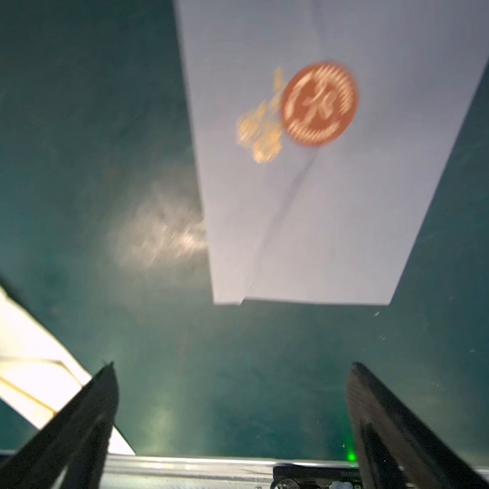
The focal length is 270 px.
Query: My fingers vs the red seal at 319,104: how far apart, left to right? Answer in cm.
Result: Probably 3.7 centimetres to the right.
Query: What is the vertical displacement of the red seal at 319,104 from the gripper axis in the tool frame? Answer in cm.
Result: Go 8.0 centimetres up.
Query: How much further along its pointing direction must the tool tip go to reach the level of the red seal at 319,104? Answer in cm.
Result: 5.9 centimetres from the fingertips.
